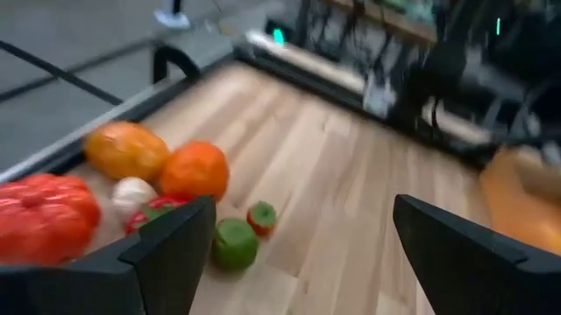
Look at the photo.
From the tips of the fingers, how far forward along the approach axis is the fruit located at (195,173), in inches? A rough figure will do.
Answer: 7 in.
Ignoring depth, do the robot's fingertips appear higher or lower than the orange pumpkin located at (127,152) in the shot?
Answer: Lower.
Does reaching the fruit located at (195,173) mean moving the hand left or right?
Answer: Left.
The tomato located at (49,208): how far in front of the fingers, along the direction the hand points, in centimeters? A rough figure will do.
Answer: 10 cm.
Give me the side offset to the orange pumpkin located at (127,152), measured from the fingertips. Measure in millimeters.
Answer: Left 169 mm.
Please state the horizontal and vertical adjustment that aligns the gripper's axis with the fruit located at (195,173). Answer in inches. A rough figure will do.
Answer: Left 4 in and down 2 in.
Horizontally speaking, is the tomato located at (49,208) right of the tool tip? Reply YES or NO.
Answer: NO.
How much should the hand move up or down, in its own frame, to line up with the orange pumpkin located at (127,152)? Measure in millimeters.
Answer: Down 36 mm.
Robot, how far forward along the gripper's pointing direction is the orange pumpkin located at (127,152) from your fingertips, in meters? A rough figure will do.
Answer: 0.18 m.
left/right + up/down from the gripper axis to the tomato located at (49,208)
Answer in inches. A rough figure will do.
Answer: Left 8 in and down 2 in.
